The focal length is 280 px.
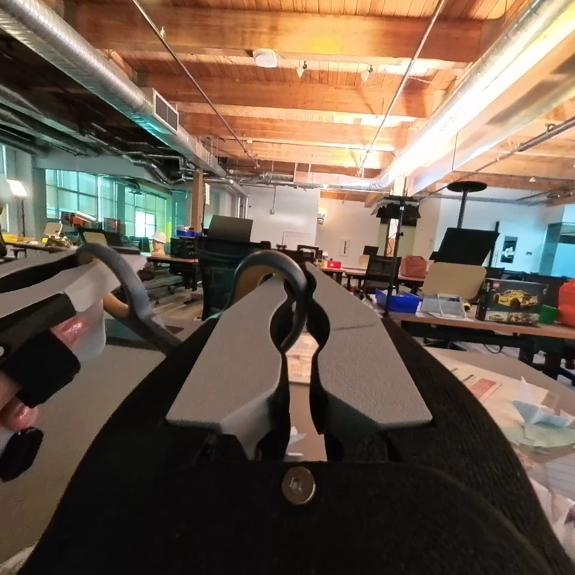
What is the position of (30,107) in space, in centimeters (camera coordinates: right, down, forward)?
(-412.9, -289.4, 481.3)

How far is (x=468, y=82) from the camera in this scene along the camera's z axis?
2564mm

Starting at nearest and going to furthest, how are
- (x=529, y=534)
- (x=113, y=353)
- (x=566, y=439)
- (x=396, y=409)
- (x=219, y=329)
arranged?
(x=529, y=534)
(x=396, y=409)
(x=219, y=329)
(x=566, y=439)
(x=113, y=353)

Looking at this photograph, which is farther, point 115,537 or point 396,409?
point 396,409

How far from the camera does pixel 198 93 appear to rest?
14.619 ft

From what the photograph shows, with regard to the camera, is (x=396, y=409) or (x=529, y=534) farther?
(x=396, y=409)

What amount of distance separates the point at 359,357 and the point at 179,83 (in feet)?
18.546

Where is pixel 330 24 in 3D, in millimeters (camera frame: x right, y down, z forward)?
(464, -2729, 2957)

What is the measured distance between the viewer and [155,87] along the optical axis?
454.9 centimetres

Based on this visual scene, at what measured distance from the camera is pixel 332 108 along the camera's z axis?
4202mm

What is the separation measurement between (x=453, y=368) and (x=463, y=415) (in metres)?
0.503

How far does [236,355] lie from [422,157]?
17.857 ft

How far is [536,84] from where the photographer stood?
9.080 feet

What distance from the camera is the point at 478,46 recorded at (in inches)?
111.14

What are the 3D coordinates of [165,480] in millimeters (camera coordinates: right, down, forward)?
(-22, 35, 52)

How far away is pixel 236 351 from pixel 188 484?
3.7 cm

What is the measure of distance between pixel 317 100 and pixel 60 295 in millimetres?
4952

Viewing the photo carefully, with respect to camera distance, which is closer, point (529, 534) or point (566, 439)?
point (529, 534)

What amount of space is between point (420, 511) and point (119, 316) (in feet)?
0.636

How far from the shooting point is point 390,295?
162.9cm

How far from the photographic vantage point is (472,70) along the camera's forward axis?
2.462 metres

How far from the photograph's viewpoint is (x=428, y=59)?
290.9 cm

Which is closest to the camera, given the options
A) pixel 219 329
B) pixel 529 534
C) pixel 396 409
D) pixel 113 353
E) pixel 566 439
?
pixel 529 534
